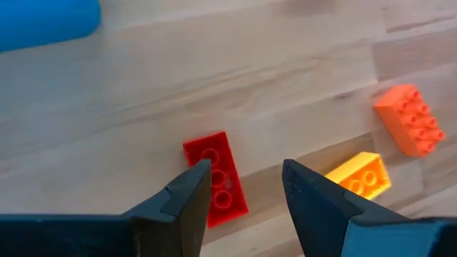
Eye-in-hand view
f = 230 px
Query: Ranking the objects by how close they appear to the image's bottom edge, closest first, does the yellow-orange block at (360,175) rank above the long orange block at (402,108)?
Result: Yes.
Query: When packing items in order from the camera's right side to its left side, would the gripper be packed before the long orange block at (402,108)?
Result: No.
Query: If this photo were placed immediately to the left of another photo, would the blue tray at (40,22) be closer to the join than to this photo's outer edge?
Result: No.
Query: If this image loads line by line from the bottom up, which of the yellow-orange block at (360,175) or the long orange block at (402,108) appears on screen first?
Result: The yellow-orange block.
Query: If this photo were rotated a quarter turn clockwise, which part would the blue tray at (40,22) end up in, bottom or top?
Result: Top.
